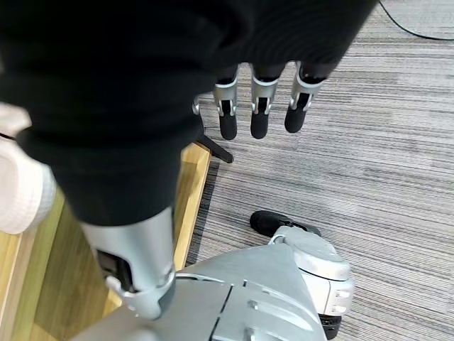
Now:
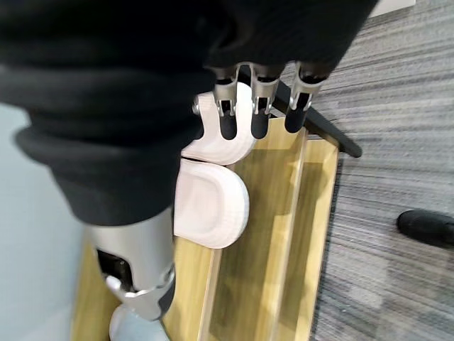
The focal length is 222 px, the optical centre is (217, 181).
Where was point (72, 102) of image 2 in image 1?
on the gripper
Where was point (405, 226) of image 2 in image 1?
[255, 222]
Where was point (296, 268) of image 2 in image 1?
hidden
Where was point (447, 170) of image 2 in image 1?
[286, 179]
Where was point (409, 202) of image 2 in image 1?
[260, 203]
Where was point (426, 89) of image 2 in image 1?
[280, 115]
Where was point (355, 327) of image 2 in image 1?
hidden
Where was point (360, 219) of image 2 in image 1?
[225, 215]
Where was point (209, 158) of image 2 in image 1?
hidden
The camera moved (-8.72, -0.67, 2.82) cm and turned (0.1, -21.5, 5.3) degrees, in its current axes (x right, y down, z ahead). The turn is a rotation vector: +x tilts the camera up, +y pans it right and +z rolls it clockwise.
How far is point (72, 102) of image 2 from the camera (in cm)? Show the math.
Same point in image 1: it moves with the camera, so can't triangulate
Depth: about 4.1 cm
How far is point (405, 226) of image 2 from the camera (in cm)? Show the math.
Same point in image 1: (255, 222)
Lens distortion: small
Corrected for the turn = (255, 222) rotated by (-0.1, 21.5, -5.3) degrees = (356, 220)
Disparity in x = 356 - 405 = -49 px
Pixels from centre = 356 - 217 = 139 px
Depth = (focal length * move right - pixels from centre * move ahead) / disparity = (222 * (-8.72) - 139 * 2.82) / (-49) = (-1935.84 - 391.98) / (-49) = -2327.82 / (-49) = 47.5 cm
